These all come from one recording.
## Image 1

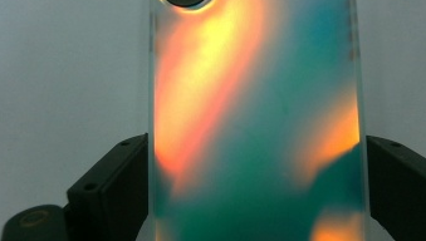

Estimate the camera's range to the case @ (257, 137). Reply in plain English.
That's 85 mm.
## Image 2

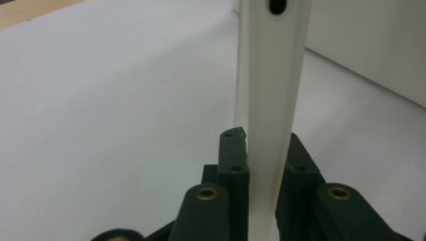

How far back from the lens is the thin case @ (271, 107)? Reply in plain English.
The camera is 66 mm from the thin case @ (271, 107).
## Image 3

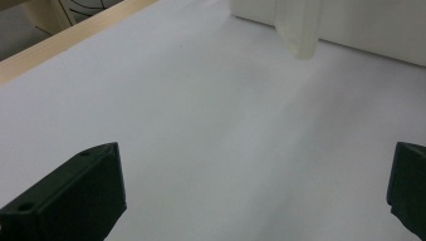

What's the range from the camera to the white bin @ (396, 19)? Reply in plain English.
It's about 250 mm away.
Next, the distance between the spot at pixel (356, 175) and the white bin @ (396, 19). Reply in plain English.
~163 mm
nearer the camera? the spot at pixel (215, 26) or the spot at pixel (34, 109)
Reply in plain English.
Going with the spot at pixel (34, 109).
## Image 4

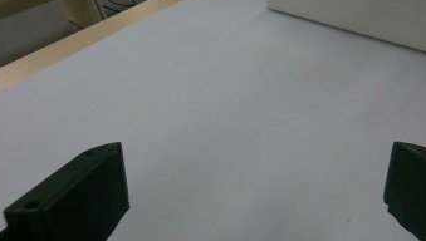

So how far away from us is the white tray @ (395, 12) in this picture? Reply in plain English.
273 mm.
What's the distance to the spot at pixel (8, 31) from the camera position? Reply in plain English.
Roughly 1998 mm from the viewpoint.
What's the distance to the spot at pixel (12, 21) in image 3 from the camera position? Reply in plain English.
Maybe 2040 mm.
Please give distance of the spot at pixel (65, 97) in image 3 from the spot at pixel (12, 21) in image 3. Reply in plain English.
Just about 2249 mm.
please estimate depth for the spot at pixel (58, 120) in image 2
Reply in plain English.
218 mm, roughly.
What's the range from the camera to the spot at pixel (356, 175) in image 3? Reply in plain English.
The camera is 195 mm from the spot at pixel (356, 175) in image 3.
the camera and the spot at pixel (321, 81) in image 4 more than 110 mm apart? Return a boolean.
True
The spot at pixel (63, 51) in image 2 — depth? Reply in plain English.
It's roughly 274 mm from the lens.
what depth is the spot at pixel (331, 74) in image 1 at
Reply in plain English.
Approximately 85 mm.
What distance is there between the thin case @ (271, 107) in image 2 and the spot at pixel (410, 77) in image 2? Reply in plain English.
About 212 mm, straight-line.
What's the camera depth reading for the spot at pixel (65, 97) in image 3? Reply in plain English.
Estimated at 294 mm.
